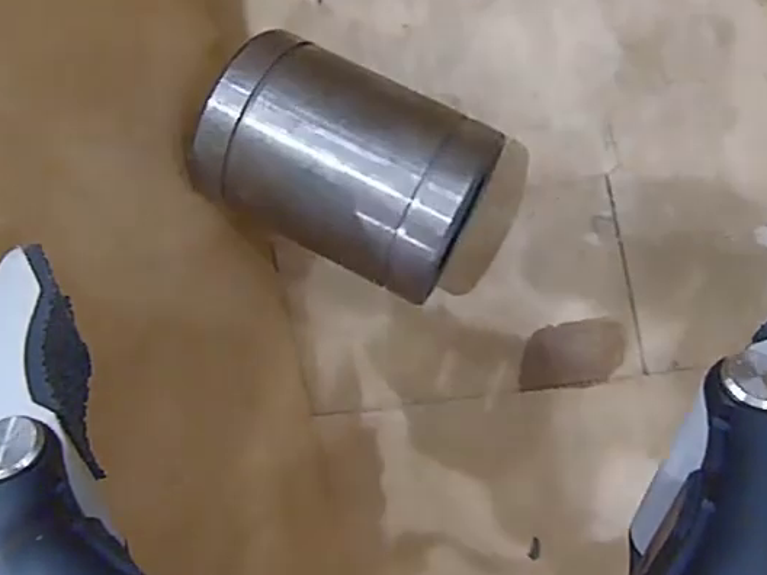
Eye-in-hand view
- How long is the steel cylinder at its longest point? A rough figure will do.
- Somewhere around 9 cm.
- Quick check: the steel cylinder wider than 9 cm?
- nope
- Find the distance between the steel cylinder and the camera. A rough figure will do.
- Close to 17 cm.
